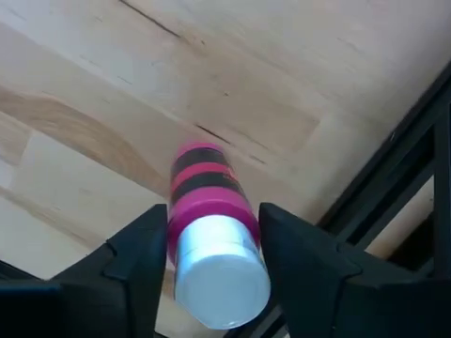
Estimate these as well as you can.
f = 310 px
| fingertip distance (the pink paint bottle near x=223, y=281) | 0.032 m. |
